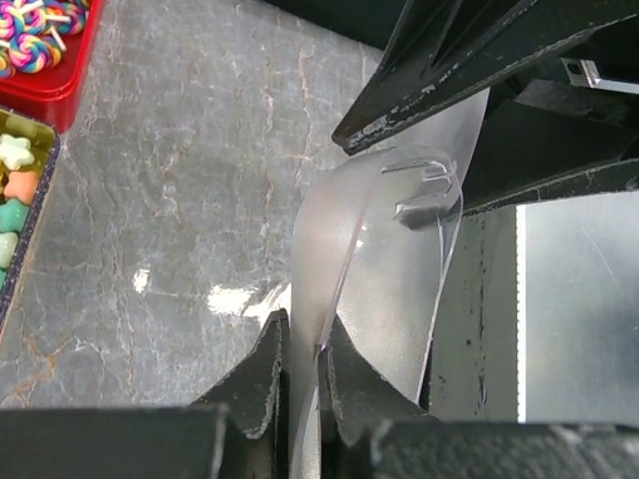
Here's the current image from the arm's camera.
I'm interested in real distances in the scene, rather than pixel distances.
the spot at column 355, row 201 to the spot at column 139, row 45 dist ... 346 mm
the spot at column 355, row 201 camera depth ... 137 mm
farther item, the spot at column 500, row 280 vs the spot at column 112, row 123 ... the spot at column 500, row 280
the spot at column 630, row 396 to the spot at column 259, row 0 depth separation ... 116 mm
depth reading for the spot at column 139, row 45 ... 407 mm
